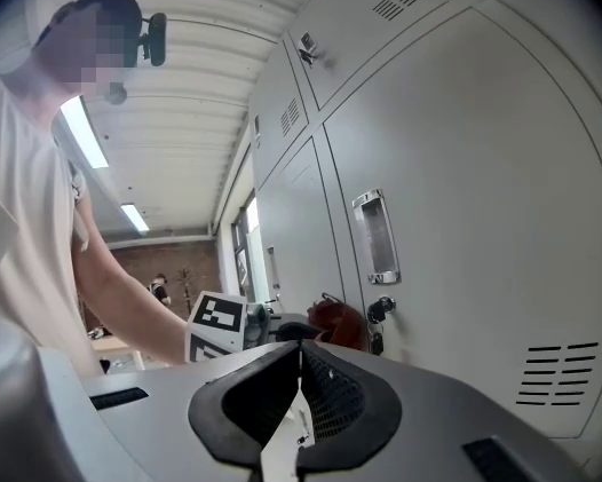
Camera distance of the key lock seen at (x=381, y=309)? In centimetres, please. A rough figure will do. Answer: 17 centimetres or so.
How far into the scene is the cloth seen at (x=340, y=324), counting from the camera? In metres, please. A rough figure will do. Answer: Close to 0.18 metres.
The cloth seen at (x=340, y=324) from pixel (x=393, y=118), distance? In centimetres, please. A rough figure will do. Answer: It's about 24 centimetres.
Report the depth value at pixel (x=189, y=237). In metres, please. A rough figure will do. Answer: The camera is 3.51 metres from pixel (x=189, y=237).
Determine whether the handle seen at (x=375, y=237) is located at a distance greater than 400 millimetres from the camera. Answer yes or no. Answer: no
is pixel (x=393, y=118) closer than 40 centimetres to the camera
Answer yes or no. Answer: yes
